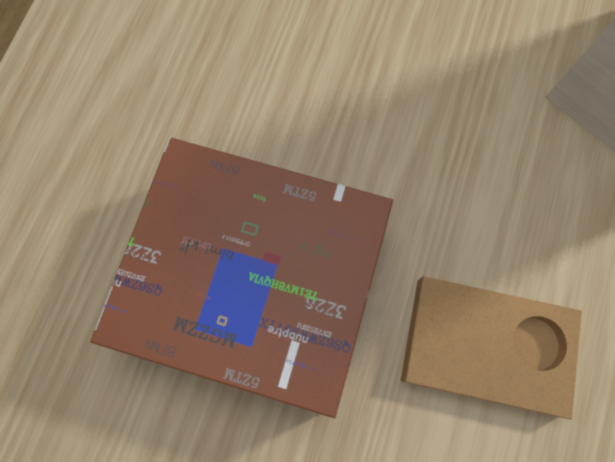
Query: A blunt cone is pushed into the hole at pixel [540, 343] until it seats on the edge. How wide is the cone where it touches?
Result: 27 mm
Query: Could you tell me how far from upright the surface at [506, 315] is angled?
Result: 90°
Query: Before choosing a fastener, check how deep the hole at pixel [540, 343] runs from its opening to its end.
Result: 9 mm
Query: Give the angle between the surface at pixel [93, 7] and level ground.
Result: 0°
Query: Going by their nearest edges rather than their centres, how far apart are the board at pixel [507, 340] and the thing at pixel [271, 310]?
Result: 27 mm
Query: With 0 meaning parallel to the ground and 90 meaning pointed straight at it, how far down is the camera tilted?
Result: 76°
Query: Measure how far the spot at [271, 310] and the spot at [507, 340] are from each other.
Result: 121 mm
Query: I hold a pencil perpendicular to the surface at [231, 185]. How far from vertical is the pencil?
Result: 0°
